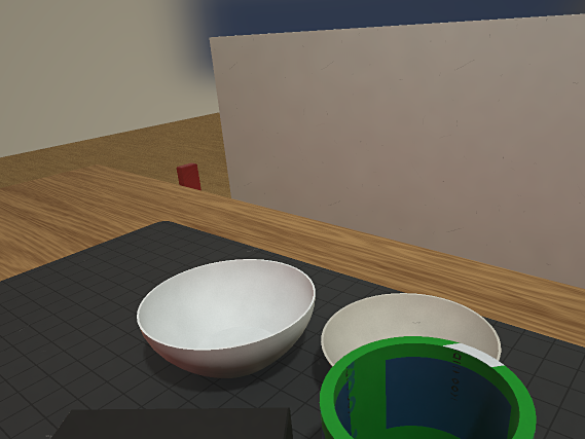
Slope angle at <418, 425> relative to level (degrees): 88
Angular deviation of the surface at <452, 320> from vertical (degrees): 30
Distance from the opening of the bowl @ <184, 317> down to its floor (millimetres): 40
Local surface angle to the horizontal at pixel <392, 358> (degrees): 90
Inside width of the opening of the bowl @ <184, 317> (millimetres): 107
